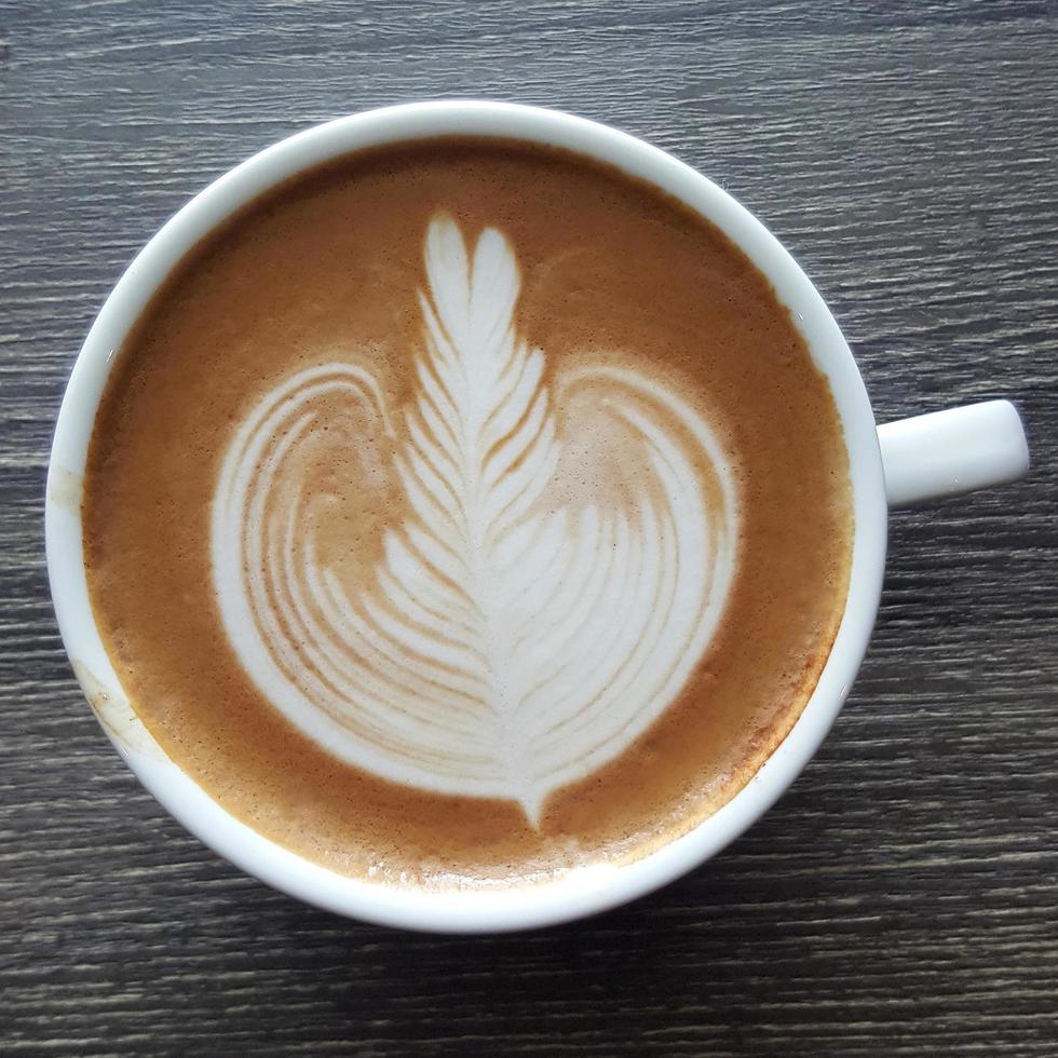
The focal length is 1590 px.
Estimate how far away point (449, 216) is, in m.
0.201
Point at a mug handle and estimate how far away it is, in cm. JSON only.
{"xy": [952, 452], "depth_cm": 20.3}
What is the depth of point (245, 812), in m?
0.201
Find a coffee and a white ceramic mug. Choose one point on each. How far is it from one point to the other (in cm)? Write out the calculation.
Coffee: at (466, 516), depth ≈ 19.9 cm
White ceramic mug: at (869, 457), depth ≈ 19.9 cm
Difference across the image ≈ 5.1 cm
Depth difference = 19.9 − 19.9 = 0.0 cm
Total distance = √(difference across the image² + depth difference²) = √(5.1² + 0.0²) = 5.1 cm
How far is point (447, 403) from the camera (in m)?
0.200
